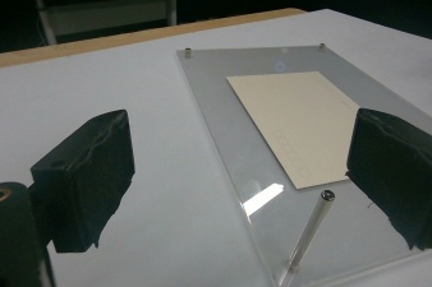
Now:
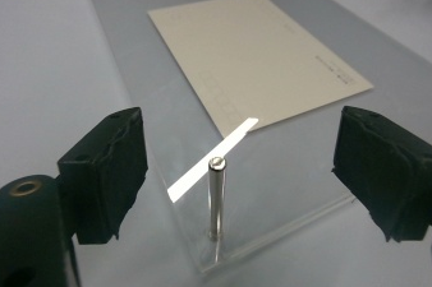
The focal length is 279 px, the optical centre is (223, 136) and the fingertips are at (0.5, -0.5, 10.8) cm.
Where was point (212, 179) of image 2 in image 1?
[319, 207]
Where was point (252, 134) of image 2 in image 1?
[321, 187]
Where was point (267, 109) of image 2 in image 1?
[332, 168]
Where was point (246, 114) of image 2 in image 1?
[313, 169]
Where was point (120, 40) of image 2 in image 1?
[205, 97]
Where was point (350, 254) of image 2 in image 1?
out of view
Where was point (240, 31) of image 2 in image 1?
[304, 101]
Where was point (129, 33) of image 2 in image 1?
[212, 93]
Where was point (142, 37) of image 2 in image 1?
[223, 97]
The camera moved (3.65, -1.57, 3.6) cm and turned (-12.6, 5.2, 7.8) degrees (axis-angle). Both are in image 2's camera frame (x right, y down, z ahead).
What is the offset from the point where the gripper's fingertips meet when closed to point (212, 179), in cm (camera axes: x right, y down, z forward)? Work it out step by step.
Same point in image 1: (319, 207)
Lens distortion: small
With the camera's turn undone = (319, 207) rotated by (12.6, -5.2, -7.8) degrees = (294, 132)
Disparity in x = 294 - 212 = 82 px
Pixels from centre = 294 - 223 = 71 px
Depth = (focal length × move right - pixels from centre × move ahead) / disparity = (279 × 3.65 - 71 × 3.6) / 82 = (1018.35 - 255.6) / 82 = 762.75 / 82 = 9.3 cm
Right of the camera = (x - centre x) × depth / focal length = (212 - 223) × 9.3 / 279 = -0.4 cm
Down from the camera = (y - centre y) × depth / focal length = (179 - 136) × 9.3 / 279 = 1.4 cm
Offset = (right, down, depth) - fingertips = (-0.4, 1.4, 9.3) - (0.5, -0.5, 10.8) = (-0.9, 1.9, -1.5) cm
Would closing now pinch that exact spot? maybe
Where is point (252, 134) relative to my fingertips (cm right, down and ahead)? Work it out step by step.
Same point in image 1: (321, 187)
Lens distortion: small
With the camera's turn undone = (321, 187) rotated by (12.6, -5.2, -7.8) degrees = (294, 113)
Disparity in x = 294 - 252 = 42 px
Pixels from centre = 294 - 223 = 71 px
Depth = (focal length × move right - pixels from centre × move ahead) / disparity = (279 × 3.65 - 71 × 3.6) / 42 = (1018.35 - 255.6) / 42 = 762.75 / 42 = 18.2 cm
Right of the camera = (x - centre x) × depth / focal length = (252 - 223) × 18.2 / 279 = 1.9 cm
Down from the camera = (y - centre y) × depth / focal length = (134 - 136) × 18.2 / 279 = -0.1 cm
Offset = (right, down, depth) - fingertips = (1.9, -0.1, 18.2) - (0.5, -0.5, 10.8) = (1.4, 0.4, 7.4) cm
Would closing now pinch that exact spot? no
